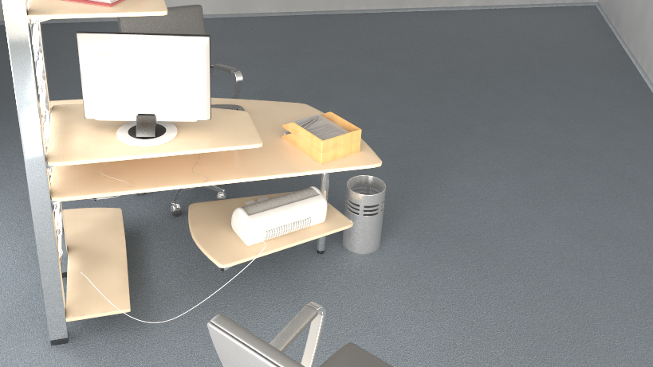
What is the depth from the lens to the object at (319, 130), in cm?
328.6
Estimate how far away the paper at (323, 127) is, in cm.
329.4
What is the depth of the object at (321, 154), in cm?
331.0
